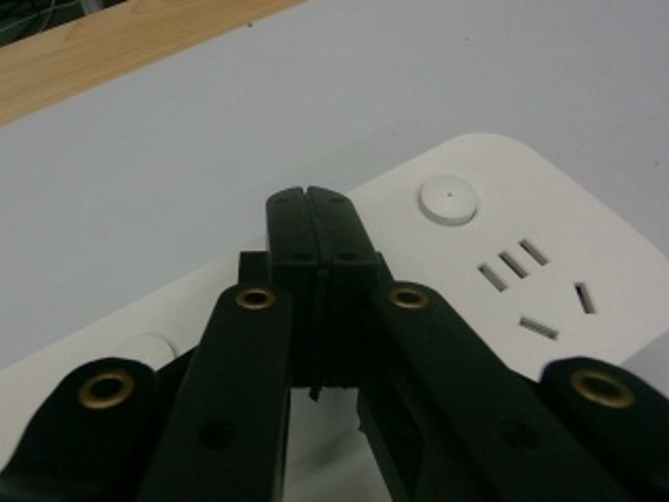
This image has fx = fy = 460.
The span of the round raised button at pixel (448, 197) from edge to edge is 0.015 m.
